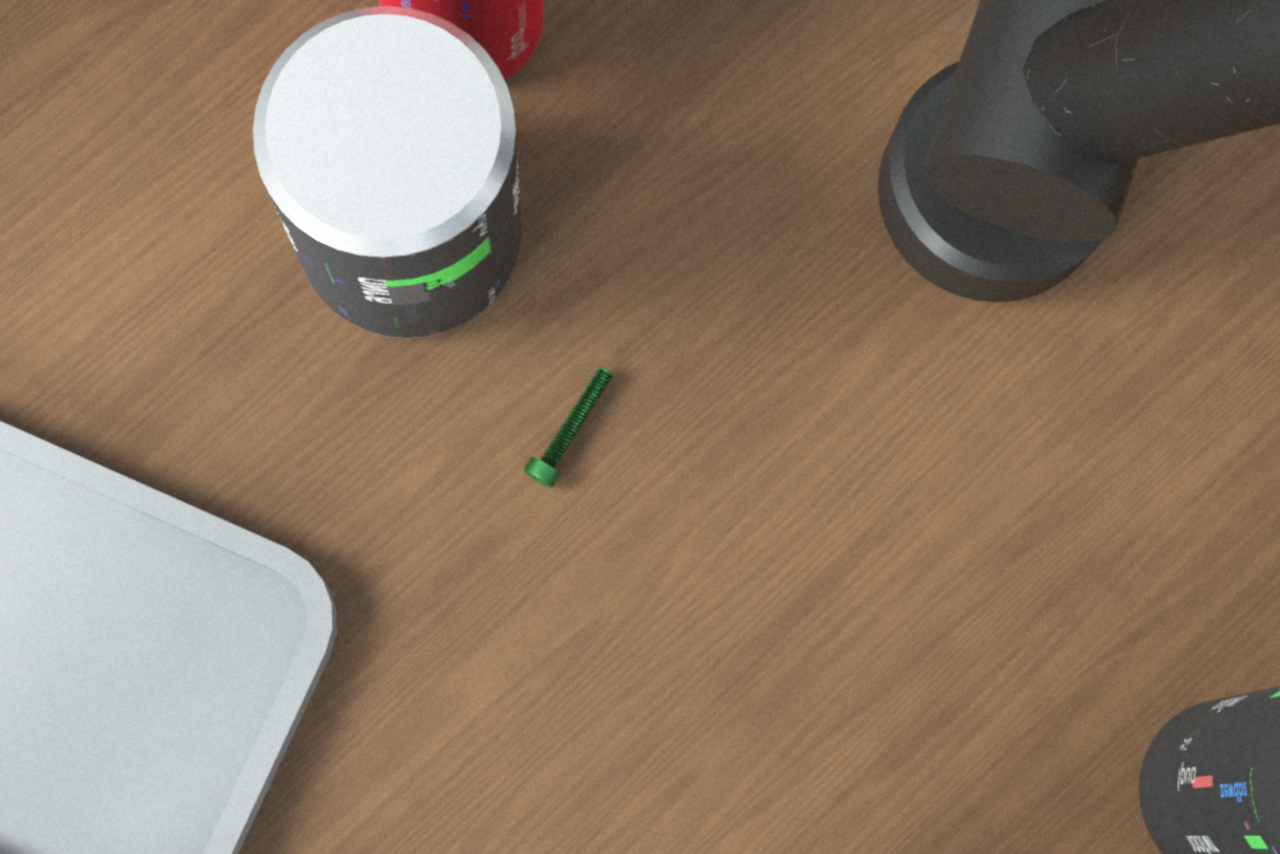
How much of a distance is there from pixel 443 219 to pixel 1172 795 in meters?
0.278

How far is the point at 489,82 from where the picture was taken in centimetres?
61.5

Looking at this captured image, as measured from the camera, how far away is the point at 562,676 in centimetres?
69.5

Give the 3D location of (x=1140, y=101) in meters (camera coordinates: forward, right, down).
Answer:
(0.570, 0.131, -0.085)

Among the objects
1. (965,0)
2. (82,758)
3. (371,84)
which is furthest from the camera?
(965,0)

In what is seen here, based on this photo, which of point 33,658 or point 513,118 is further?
point 33,658

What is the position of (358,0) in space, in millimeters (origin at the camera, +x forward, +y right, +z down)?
(734, -95, -144)

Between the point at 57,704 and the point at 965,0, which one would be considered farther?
the point at 965,0

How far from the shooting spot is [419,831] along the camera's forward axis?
684 mm

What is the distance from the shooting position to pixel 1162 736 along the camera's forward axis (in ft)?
2.257

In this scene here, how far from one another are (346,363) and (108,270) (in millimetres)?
84

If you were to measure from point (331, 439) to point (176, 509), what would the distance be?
55mm

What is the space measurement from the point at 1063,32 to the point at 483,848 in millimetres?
304

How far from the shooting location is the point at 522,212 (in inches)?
28.45

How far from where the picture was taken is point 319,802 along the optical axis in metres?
0.685

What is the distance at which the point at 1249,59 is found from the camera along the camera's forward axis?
52.9 centimetres

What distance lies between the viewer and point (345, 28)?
2.024 feet

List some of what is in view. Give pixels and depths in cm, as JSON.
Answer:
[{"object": "bolt", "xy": [567, 431], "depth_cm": 70.1}]
